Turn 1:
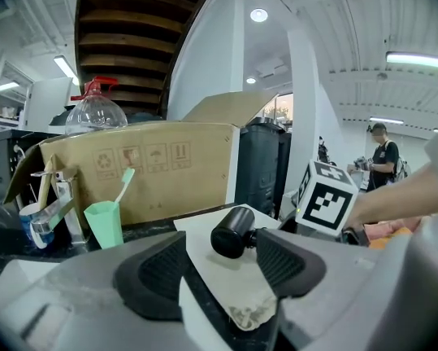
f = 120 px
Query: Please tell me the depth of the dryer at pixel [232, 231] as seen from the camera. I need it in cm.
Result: It's 20.8 centimeters away.
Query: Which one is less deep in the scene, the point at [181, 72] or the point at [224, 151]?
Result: The nearer one is the point at [224, 151].
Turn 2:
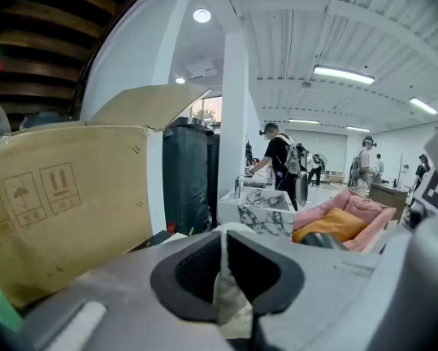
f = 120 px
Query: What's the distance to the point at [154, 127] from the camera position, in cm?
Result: About 24.2 centimeters.
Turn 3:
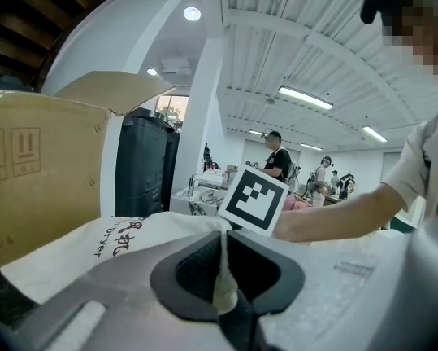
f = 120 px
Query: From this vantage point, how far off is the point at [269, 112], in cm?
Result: Maybe 312.9 centimeters.
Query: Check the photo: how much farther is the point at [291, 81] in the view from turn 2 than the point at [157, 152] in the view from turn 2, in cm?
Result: It's 148.0 centimeters farther away.
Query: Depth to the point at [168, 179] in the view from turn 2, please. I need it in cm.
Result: The depth is 76.3 centimeters.
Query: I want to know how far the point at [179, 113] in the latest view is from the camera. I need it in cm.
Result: Somewhere near 350.3 centimeters.
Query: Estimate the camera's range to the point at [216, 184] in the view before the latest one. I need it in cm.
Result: It's 142.6 centimeters away.
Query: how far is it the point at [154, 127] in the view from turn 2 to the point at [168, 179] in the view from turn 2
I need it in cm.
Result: Close to 56.8 centimeters.
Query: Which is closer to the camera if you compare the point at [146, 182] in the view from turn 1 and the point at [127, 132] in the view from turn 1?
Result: The point at [127, 132] in the view from turn 1 is nearer the lens.
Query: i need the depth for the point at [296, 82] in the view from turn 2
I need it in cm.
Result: It's roughly 197.7 centimeters from the lens.
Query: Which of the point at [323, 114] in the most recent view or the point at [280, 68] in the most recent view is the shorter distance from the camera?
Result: the point at [280, 68] in the most recent view
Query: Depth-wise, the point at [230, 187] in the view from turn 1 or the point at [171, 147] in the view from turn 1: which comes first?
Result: That's the point at [171, 147] in the view from turn 1.
